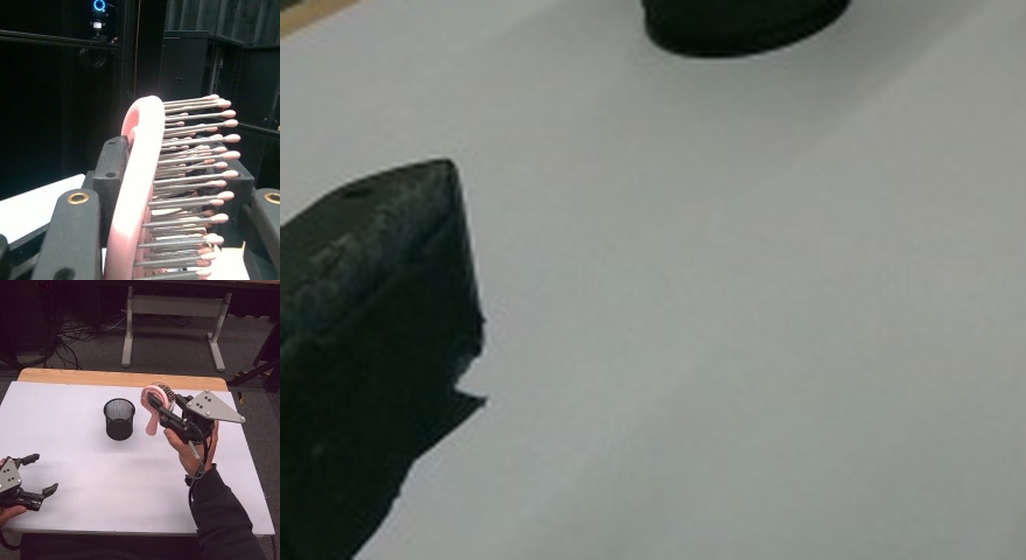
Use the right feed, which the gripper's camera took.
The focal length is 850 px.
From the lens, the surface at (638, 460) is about 7.2 inches away.
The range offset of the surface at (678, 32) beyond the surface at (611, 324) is 3.7 inches.
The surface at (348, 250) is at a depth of 3.1 inches.
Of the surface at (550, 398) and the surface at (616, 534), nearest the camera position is the surface at (616, 534).
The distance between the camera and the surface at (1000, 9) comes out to 11.3 inches.
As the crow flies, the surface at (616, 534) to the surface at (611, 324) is 2.4 inches.
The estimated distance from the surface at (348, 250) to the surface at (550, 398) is 5.1 inches.
